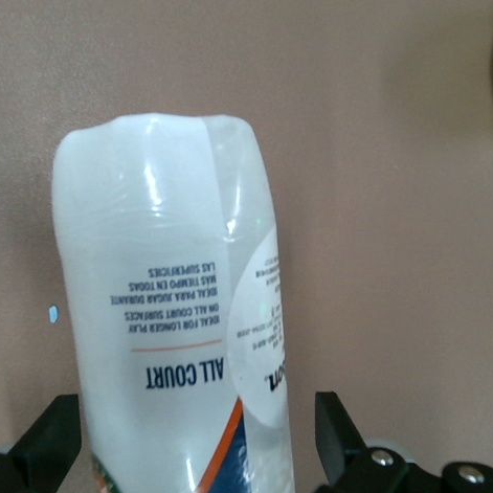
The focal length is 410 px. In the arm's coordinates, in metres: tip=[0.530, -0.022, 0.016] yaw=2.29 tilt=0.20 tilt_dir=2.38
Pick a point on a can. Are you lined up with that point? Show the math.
Can: at (171, 304)
Going straight down, the gripper lands at: (197, 400)
Error right in the picture ≈ -0.013 m
Error up in the picture ≈ 0.050 m
Picture right, in the arm's axes = (cos(yaw), sin(yaw)) = (cos(2.29), sin(2.29)) = (-0.659, 0.752)
Picture up, in the arm's axes = (-sin(yaw), cos(yaw)) = (-0.752, -0.659)
Move = error right · picture right + error up · picture up = -0.013 · (-0.659, 0.752) + 0.050 · (-0.752, -0.659) = (-0.029, -0.043) m
Goal = tip + move = (0.530, -0.022) + (-0.029, -0.043) = (0.501, -0.065) m
Distance to move = √((-0.029)² + (-0.043)²) = 0.052 m
Lined up (within 0.02 m)? 0.052 ≥ 0.02, so no
